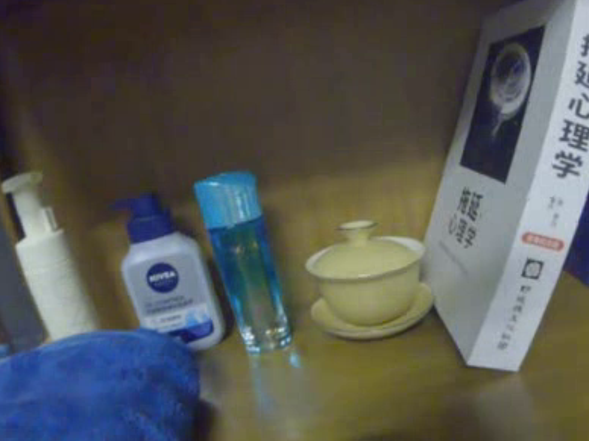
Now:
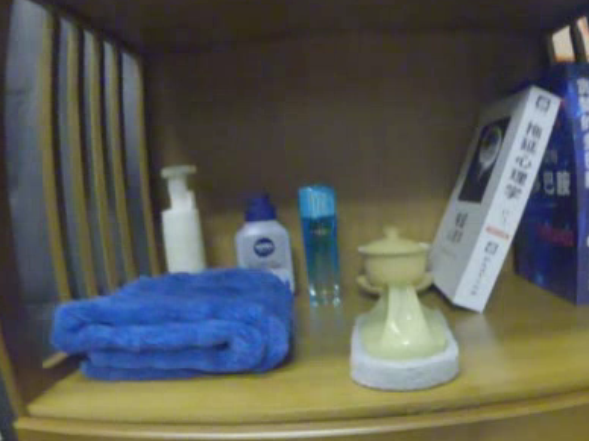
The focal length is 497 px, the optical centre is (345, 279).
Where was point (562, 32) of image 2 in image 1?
out of view
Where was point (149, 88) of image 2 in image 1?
out of view
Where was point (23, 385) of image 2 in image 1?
out of view
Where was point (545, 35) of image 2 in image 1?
out of view
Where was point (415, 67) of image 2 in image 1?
out of view
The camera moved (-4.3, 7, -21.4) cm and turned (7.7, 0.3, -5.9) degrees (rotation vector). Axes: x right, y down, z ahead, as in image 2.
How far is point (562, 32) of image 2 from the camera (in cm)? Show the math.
Match in image 1: out of view, so can't triangulate
Depth by eye ≈ 52.6 cm
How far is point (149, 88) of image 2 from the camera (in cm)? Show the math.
Match in image 1: out of view, so can't triangulate
Depth by eye ≈ 57.3 cm
